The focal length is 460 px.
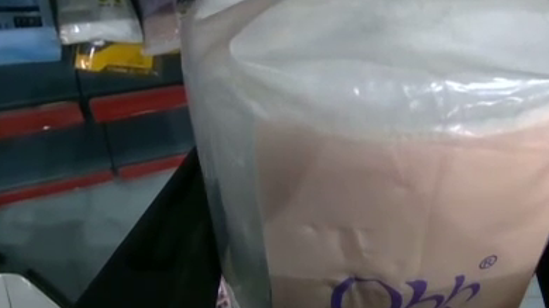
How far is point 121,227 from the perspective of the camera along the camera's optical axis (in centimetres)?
108.3

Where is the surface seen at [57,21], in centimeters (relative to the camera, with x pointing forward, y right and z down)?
(62.7, -27.6, -17.0)

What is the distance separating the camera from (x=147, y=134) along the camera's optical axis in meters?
1.049

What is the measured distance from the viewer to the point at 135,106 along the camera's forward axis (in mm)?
691

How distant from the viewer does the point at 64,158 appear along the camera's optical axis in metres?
1.003

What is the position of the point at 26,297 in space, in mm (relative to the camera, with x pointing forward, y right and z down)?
(870, -431, 252)

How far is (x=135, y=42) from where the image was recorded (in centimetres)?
66.0

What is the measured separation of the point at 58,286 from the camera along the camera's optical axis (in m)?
1.049

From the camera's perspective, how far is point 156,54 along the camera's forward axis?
0.672 m

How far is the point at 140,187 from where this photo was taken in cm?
109.6

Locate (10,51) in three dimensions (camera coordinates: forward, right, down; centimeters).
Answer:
(62.2, -32.9, -13.0)

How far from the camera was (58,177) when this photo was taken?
3.284ft
